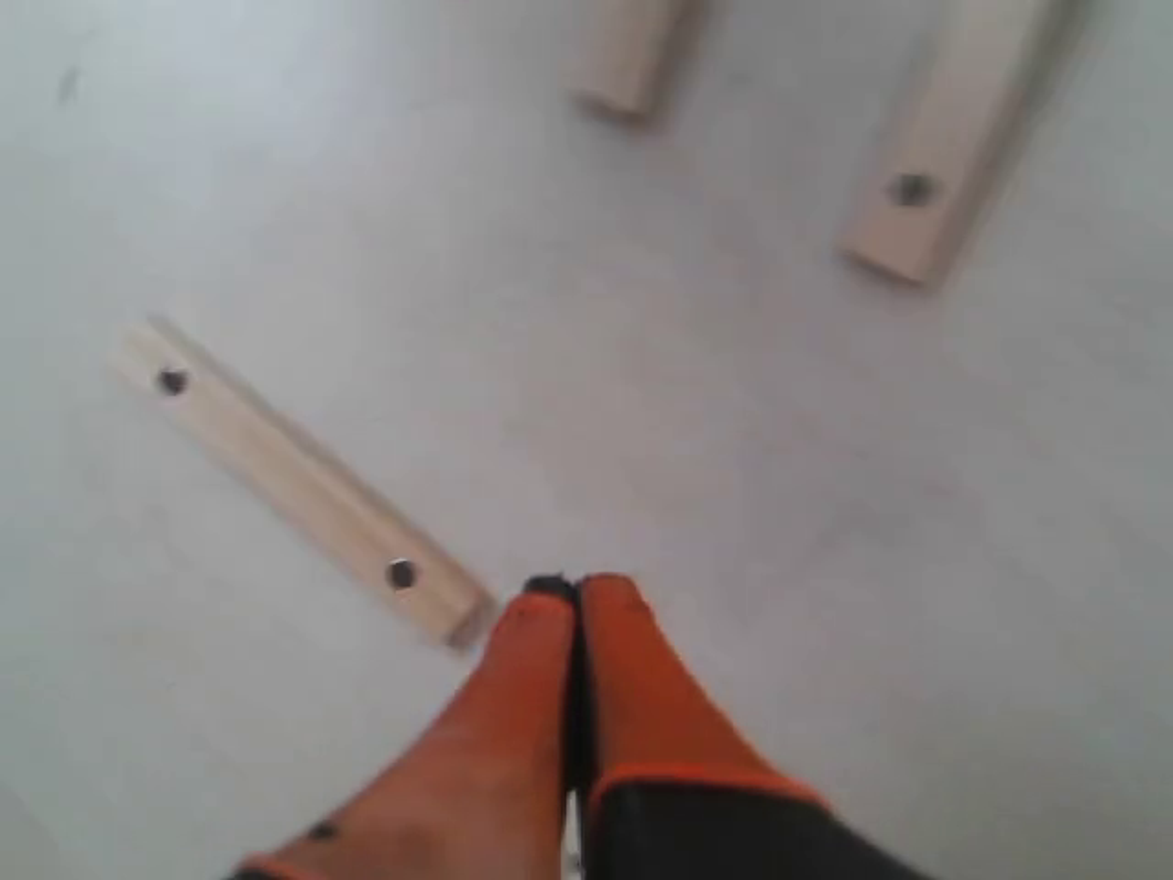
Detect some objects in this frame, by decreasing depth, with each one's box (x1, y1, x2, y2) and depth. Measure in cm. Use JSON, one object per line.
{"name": "wooden strip with holes", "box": [115, 319, 491, 644], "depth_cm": 22.8}
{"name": "wooden strip with holes", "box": [574, 0, 687, 116], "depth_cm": 21.4}
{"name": "wooden strip with holes", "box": [843, 0, 1061, 284], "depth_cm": 19.7}

